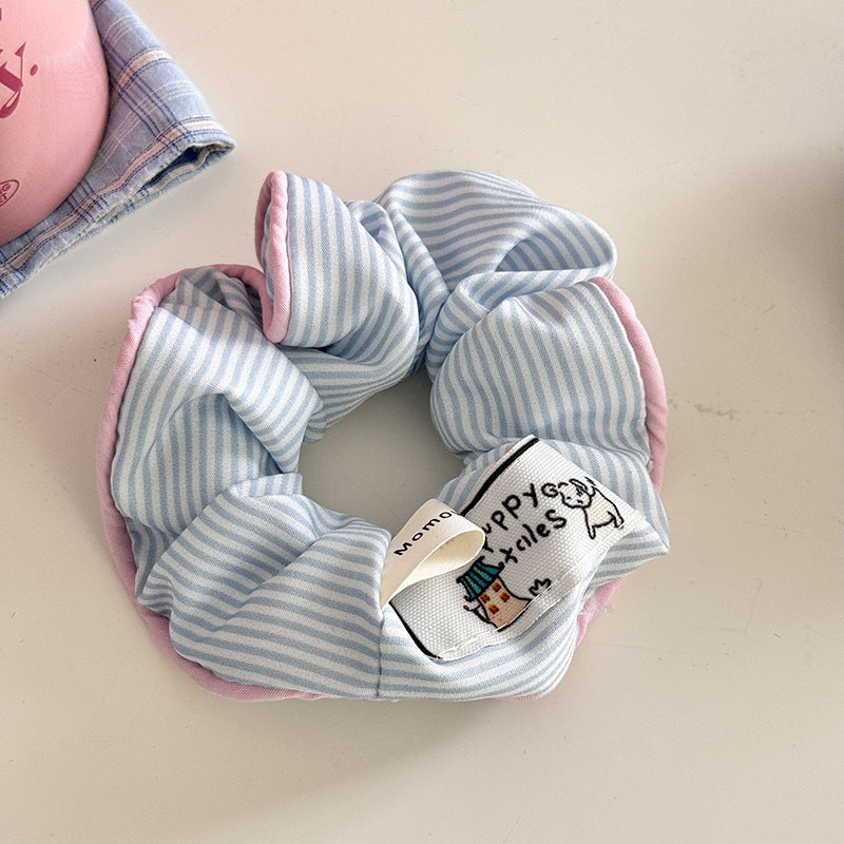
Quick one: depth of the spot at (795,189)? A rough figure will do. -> Estimated at 35 centimeters.
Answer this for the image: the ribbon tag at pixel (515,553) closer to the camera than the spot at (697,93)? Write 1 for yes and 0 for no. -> 1
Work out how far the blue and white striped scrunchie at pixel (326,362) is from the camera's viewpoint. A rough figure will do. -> 31 centimeters from the camera.
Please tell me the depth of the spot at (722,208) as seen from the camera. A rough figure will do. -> Maybe 35 centimeters.
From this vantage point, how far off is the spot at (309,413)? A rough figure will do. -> 31 centimeters.
